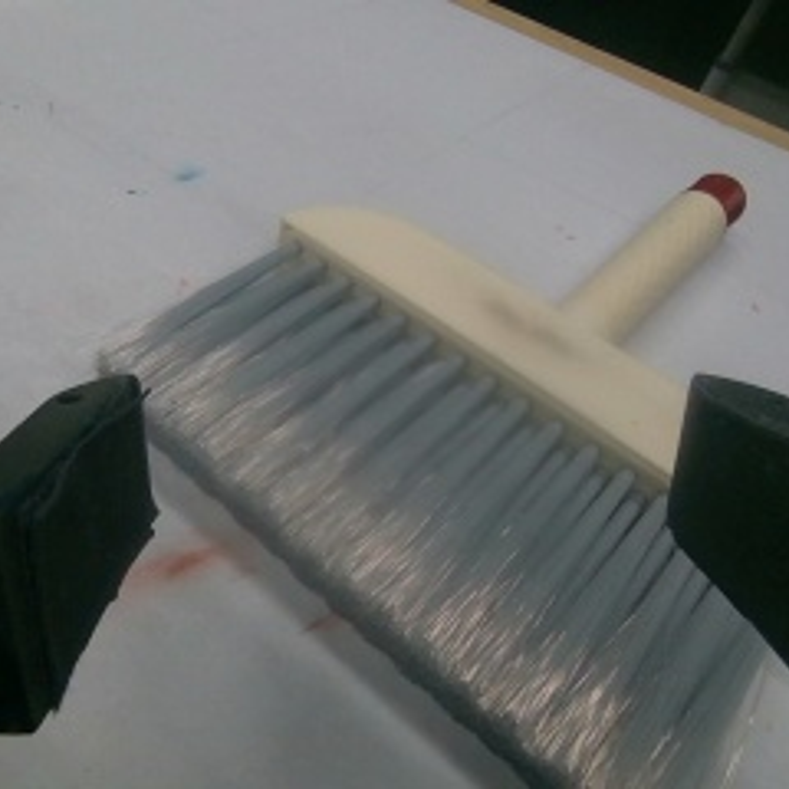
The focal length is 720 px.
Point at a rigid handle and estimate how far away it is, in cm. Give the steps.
Pixel: (662, 248)
Endpoints: (635, 234), (681, 280)
Size in the image = √((681 - 635)² + (280 - 234)²) = 65 px
Real size ≈ 2.2 cm
Distance = focal length × real size / size in the image = 720 × 2.2 / 65 = 24.4 cm
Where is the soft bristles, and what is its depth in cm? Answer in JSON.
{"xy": [448, 494], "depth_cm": 15.5}
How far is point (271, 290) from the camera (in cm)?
18.6
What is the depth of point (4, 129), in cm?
24.5
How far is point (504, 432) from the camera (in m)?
0.167
